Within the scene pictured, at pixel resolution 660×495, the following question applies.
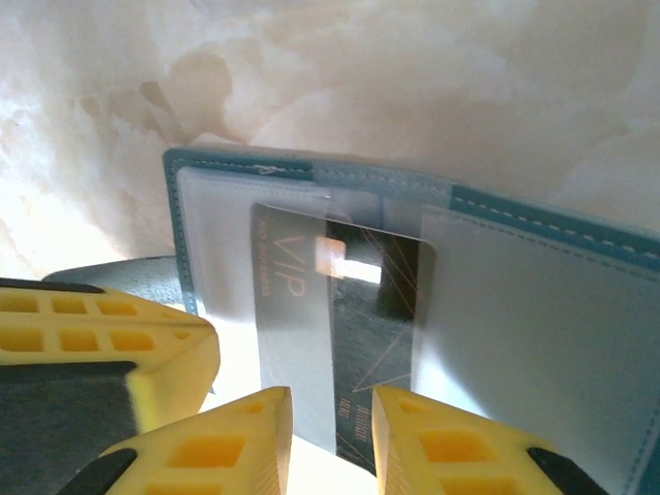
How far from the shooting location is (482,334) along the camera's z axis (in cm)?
9.9

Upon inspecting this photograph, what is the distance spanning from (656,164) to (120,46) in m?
0.153

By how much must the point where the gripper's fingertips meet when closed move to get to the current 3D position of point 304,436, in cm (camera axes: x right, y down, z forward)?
(-1.0, 3.0, 5.0)

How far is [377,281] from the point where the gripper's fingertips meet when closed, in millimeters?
34

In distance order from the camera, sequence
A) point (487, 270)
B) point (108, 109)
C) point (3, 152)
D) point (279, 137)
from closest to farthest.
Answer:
point (487, 270), point (279, 137), point (108, 109), point (3, 152)

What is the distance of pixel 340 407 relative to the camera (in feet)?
0.427

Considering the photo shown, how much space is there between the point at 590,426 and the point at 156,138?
152mm

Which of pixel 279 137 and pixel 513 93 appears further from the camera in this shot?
pixel 279 137

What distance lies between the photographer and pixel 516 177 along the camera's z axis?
3.57 inches

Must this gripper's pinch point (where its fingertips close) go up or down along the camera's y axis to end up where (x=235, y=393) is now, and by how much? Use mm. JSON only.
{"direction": "down", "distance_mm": 22}

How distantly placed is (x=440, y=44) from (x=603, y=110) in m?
0.036

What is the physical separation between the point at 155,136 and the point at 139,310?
0.062m

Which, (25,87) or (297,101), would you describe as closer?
(297,101)

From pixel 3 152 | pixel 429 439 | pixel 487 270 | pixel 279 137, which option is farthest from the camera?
pixel 3 152

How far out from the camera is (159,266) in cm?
16.3

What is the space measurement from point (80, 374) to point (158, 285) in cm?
8.4

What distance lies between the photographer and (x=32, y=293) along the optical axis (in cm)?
10.7

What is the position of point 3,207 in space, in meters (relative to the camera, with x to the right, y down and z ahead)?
(-0.177, -0.024, 0.218)

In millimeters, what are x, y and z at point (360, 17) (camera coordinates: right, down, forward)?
(7, -55, 94)

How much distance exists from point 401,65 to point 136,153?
104 millimetres

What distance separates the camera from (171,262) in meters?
0.161

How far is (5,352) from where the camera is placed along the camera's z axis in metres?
0.081

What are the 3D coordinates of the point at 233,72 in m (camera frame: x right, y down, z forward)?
(-0.028, -0.052, 0.116)

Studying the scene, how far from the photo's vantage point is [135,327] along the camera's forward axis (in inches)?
4.24

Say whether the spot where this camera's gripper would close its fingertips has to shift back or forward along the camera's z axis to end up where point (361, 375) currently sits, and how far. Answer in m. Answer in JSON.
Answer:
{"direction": "forward", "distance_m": 0.028}

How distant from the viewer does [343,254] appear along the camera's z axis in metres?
0.113
